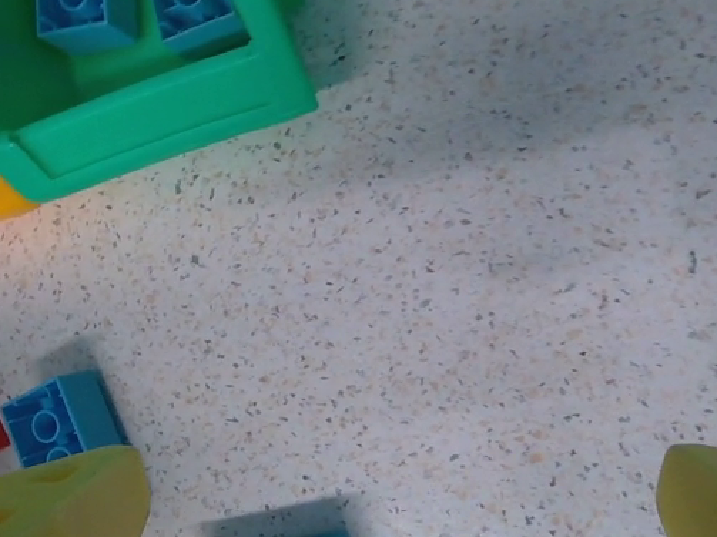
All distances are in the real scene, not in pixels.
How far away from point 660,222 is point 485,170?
0.213ft

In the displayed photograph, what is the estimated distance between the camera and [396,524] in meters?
0.214

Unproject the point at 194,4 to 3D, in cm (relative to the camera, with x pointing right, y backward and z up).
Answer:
(-6.1, -21.1, 9.9)

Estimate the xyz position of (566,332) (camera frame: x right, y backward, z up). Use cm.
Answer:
(7.6, -19.8, -2.3)

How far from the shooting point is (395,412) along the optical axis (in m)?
0.215

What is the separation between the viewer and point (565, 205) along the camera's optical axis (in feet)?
0.653

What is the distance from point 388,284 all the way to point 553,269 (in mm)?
62

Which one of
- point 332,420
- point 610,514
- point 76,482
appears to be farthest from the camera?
point 332,420

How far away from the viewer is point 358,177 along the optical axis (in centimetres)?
22.0

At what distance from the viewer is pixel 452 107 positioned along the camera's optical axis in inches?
8.29

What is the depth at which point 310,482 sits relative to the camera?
0.224m

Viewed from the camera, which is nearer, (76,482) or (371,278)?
(76,482)

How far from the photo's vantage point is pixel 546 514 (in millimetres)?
199

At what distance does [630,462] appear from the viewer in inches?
7.53

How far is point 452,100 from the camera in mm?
211

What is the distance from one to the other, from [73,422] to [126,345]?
1.44 inches

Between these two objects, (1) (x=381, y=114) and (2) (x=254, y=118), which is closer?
(2) (x=254, y=118)

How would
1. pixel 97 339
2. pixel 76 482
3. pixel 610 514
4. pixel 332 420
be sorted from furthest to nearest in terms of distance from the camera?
1. pixel 97 339
2. pixel 332 420
3. pixel 610 514
4. pixel 76 482

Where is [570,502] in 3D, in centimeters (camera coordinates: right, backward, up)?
(7.7, -19.7, -8.5)

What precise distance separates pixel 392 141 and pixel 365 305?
0.212 feet

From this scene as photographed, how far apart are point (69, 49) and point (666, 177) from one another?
24.1 centimetres

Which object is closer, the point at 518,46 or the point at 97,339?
the point at 518,46

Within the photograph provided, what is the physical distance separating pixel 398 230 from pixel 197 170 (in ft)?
0.298
